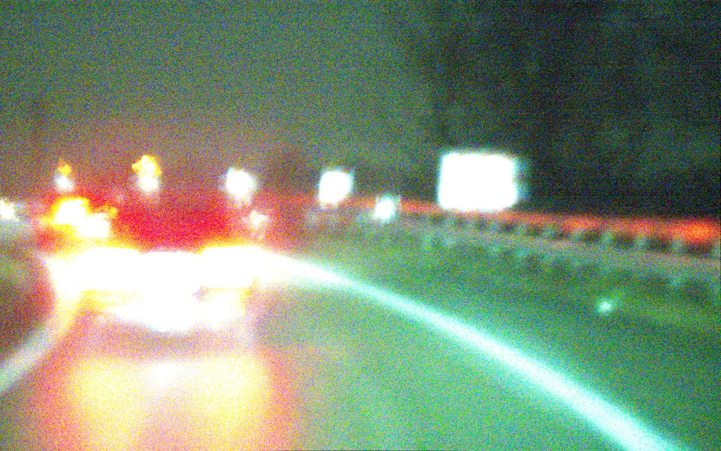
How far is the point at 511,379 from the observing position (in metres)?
10.7

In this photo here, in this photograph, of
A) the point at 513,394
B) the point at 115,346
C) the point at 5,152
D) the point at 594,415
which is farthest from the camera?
the point at 5,152

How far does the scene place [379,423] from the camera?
28.8ft

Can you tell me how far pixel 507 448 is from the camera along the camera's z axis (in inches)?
310

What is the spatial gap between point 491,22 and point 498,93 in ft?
5.03

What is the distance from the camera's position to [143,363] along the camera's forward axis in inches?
475

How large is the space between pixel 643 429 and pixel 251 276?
16.1 ft

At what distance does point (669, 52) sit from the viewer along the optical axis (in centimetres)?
2558

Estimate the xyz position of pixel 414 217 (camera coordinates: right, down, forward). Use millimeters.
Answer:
(1330, -84, 30554)

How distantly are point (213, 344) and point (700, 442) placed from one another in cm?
555

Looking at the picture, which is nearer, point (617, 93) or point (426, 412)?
point (426, 412)

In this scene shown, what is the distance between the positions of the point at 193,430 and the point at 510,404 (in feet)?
7.93

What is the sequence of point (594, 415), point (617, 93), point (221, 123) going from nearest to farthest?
point (594, 415) → point (617, 93) → point (221, 123)

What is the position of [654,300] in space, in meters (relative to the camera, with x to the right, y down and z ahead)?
(3.75, 0.99, 16.29)

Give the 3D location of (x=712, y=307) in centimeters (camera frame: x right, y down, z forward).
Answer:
(453, 110, 1645)

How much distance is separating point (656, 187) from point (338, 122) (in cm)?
2118

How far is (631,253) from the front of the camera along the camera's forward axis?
61.3 ft

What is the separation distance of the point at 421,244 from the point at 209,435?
20.1 metres

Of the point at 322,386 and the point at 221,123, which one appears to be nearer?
the point at 322,386

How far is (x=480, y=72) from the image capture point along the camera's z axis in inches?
1099

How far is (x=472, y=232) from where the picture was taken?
2812 centimetres

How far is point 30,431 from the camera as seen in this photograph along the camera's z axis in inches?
337

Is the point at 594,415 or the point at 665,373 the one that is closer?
the point at 594,415
